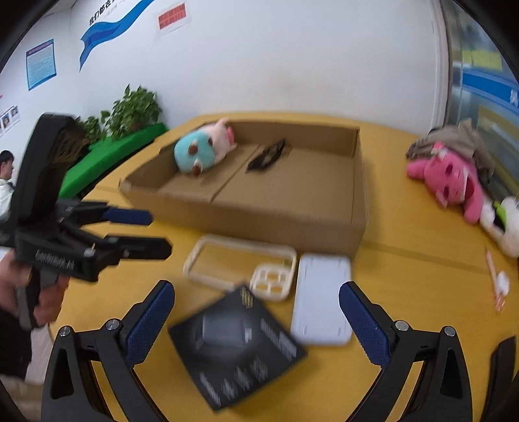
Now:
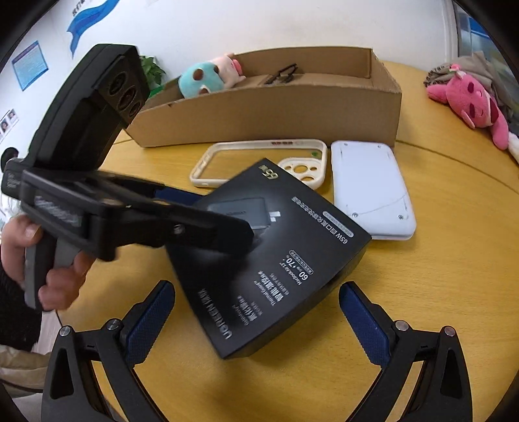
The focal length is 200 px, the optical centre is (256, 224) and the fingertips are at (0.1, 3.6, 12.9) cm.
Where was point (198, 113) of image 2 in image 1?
[189, 209]
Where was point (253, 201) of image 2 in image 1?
[235, 321]
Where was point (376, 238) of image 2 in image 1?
[318, 345]
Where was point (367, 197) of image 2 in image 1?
[317, 314]
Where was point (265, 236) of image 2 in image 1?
[240, 350]
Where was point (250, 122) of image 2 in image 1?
[234, 225]
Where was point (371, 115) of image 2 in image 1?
[337, 239]
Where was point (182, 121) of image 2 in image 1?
[176, 211]
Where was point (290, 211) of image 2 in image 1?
[259, 332]
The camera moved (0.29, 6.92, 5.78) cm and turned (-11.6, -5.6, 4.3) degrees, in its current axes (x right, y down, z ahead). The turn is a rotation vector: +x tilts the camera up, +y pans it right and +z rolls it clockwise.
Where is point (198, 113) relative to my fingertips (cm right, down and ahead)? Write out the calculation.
Same point in image 1: (189, 209)
Lens distortion: too large to triangulate
Estimated depth ≈ 21.3 cm
Right of the camera ≈ -7.3 cm
Down from the camera ≈ -13.7 cm
Offset = (right, down, depth) - fingertips = (-7.3, -13.7, 21.3) - (0.1, 3.6, 12.9) = (-7.4, -17.3, 8.4) cm
Would closing now pinch that exact spot? no
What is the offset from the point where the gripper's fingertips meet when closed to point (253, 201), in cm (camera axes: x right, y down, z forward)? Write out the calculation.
Same point in image 1: (235, 321)
Lens distortion: too large to triangulate
Estimated depth ≈ 12.6 cm
Right of the camera = (x - centre x) · depth / focal length = (253 - 256) · 12.6 / 200 = -0.2 cm
Down from the camera = (y - centre y) · depth / focal length = (201 - 224) · 12.6 / 200 = -1.4 cm
Offset = (right, down, depth) - fingertips = (-0.2, -1.4, 12.6) - (0.1, 3.6, 12.9) = (-0.3, -5.0, -0.3) cm
Would closing now pinch that exact spot? no
